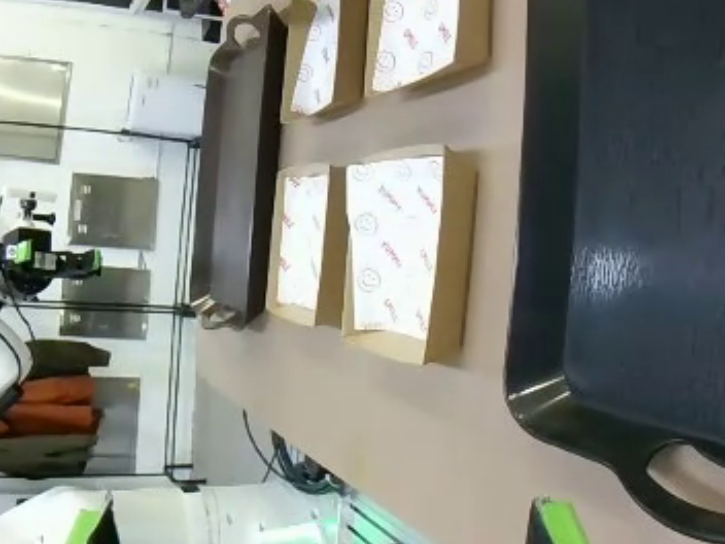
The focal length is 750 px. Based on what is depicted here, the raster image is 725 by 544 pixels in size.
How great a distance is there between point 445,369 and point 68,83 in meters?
4.122

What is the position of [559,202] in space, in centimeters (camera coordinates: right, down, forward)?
(10.8, -3.8, 39.9)

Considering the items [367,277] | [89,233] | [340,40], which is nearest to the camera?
[367,277]

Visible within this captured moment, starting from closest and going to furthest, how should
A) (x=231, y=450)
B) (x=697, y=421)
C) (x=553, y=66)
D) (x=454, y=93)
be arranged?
(x=697, y=421), (x=553, y=66), (x=454, y=93), (x=231, y=450)

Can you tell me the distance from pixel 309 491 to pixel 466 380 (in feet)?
1.859

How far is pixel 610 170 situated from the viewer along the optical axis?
14.68 inches

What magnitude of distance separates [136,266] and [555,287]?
4.134m

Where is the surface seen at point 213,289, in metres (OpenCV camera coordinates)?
(-0.208, 0.024, 1.029)

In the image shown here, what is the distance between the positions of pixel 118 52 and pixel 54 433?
226.0cm

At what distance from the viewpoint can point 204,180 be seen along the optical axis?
1.095 m

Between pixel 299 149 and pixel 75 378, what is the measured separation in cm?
368.2

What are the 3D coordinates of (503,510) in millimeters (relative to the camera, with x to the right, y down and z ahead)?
(88, 145, 439)

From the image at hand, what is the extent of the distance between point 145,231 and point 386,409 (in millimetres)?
3947

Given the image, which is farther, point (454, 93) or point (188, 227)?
point (188, 227)

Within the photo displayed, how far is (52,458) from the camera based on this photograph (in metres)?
3.965

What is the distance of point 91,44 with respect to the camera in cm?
409.2

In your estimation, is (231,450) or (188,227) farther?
(188,227)

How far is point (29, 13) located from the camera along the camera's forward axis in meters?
3.921

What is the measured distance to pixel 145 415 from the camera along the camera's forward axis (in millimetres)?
4328

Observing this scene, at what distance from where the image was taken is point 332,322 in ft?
2.173

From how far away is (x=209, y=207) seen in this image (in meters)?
1.074

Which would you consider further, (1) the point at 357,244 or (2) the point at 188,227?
(2) the point at 188,227

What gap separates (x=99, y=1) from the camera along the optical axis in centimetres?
413.2
